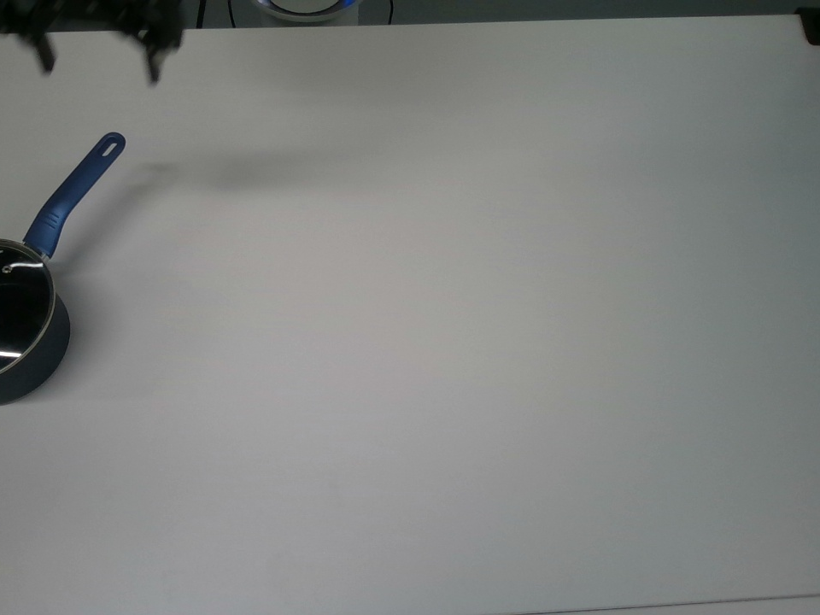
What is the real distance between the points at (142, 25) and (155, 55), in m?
0.03
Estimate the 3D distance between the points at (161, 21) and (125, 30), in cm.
3.0
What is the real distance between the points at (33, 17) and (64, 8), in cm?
2.8
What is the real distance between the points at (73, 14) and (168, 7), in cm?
7.5
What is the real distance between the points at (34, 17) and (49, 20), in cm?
1.3
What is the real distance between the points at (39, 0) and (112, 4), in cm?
5.6
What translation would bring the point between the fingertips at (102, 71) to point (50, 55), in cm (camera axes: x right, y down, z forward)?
-4.3, -1.1, -0.8
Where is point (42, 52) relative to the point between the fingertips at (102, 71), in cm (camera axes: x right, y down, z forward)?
-4.1, -0.7, -2.9
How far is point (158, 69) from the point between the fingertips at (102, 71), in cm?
5.5
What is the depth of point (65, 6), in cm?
59.5
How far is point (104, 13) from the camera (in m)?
0.59
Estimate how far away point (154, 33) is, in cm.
63.3
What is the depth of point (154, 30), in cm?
63.5
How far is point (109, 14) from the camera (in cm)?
59.6
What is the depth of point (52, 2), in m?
0.58
